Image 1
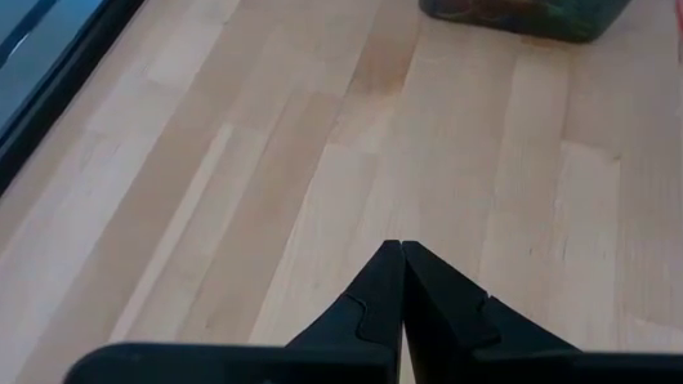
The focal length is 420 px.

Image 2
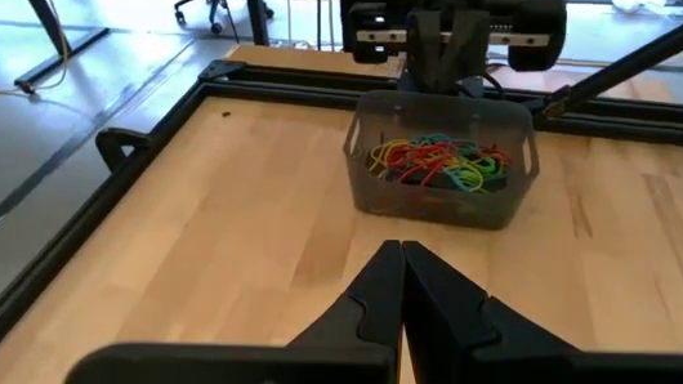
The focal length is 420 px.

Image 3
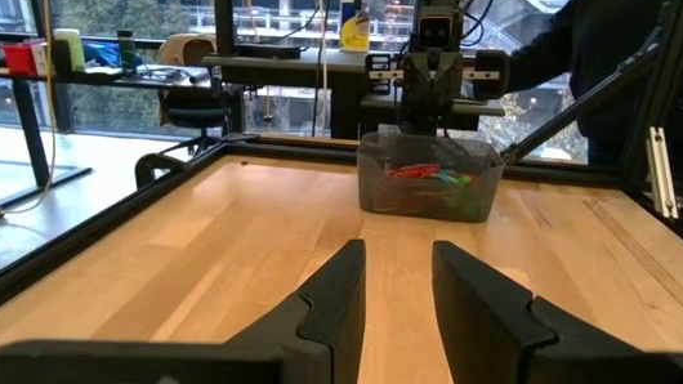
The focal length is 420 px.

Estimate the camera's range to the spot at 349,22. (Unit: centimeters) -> 137.3 cm
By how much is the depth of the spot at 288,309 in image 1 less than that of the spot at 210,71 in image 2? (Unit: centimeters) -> 38.2 cm
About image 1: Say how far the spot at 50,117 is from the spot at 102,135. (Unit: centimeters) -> 5.1 cm
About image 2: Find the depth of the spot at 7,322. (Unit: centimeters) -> 38.7 cm
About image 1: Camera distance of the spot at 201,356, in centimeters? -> 3.5 cm
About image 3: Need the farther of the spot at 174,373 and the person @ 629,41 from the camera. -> The person @ 629,41
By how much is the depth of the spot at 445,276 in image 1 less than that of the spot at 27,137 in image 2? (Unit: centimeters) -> 198.8 cm
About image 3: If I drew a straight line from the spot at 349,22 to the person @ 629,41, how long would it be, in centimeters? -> 83.6 cm
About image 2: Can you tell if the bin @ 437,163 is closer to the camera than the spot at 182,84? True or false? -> True
